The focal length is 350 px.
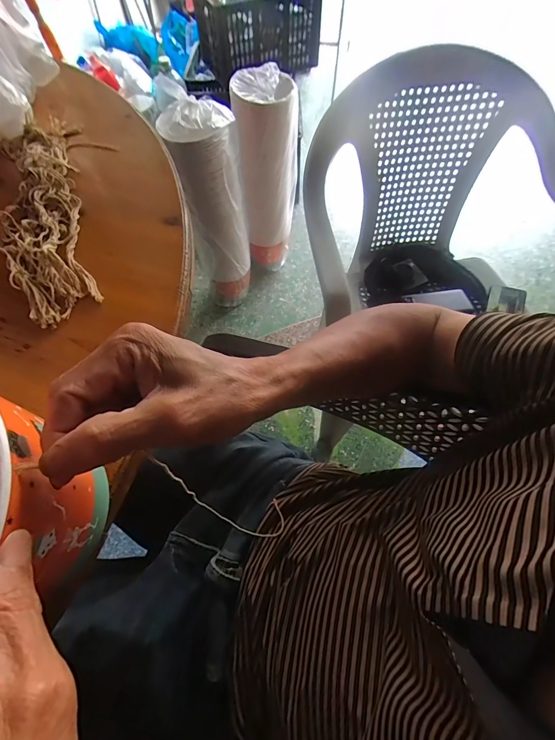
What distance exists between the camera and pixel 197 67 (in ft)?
4.809

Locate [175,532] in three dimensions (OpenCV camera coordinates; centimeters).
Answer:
(-12.3, 19.5, 42.3)

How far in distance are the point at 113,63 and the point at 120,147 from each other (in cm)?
149.9

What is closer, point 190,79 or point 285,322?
point 285,322

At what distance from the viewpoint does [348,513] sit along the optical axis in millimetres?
356

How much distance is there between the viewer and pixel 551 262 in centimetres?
140.3

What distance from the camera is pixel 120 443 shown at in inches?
6.57

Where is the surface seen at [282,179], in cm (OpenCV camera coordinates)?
(1.5, -57.5, 106.3)

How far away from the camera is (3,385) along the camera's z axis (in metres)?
0.334

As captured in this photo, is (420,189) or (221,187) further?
(221,187)

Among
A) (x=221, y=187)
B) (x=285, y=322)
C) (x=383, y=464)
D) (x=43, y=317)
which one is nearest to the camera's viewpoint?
(x=43, y=317)

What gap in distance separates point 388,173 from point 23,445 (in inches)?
32.60

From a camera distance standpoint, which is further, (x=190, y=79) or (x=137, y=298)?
(x=190, y=79)

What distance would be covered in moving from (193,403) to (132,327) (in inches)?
2.21

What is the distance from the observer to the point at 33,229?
0.411 meters

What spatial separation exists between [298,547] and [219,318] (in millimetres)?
1051

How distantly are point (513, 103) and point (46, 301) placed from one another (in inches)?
34.75

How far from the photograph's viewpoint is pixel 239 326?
4.214 ft

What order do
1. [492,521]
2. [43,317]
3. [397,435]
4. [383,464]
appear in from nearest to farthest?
[492,521] < [43,317] < [397,435] < [383,464]

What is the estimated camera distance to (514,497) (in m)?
0.215

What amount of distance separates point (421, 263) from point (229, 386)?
0.817 meters

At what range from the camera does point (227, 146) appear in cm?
84.3

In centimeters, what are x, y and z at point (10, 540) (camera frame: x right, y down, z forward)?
(-11.6, 7.4, 15.3)
